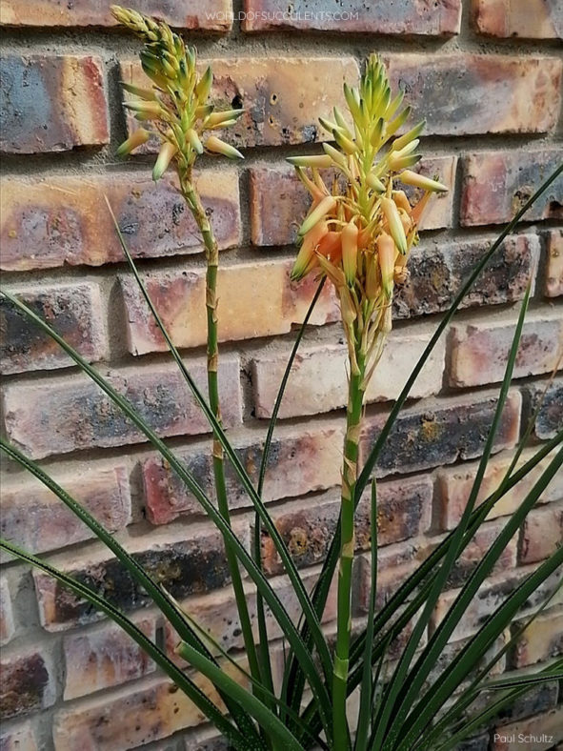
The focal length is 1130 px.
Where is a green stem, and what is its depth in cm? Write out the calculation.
Location: (217, 414)
Edge pixels: (191, 173), (255, 684)
Size in pixels = sqrt((255 - 191)^2 + (684 - 173)^2) = 515 px
Real size ≈ 43.1 cm
Distance = focal length * real size / size in pixels = 1130 * 43.1 / 515 = 94.6 cm
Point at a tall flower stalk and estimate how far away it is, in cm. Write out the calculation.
Location: (361, 274)
Edge pixels: (337, 746), (375, 55)
Size in pixels = sqrt((375 - 337)^2 + (746 - 55)^2) = 692 px
Real size ≈ 50.5 cm
Distance = focal length * real size / size in pixels = 1130 * 50.5 / 692 = 82.5 cm
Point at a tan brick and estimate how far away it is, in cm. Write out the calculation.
Location: (272, 94)
Edge pixels: (124, 79), (343, 96)
Size in pixels = sqrt((343 - 124)^2 + (96 - 79)^2) = 220 px
Real size ≈ 22.1 cm
Distance = focal length * real size / size in pixels = 1130 * 22.1 / 220 = 113.5 cm
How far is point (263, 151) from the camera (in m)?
1.146
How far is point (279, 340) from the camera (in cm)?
122.1
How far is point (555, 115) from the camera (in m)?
1.288
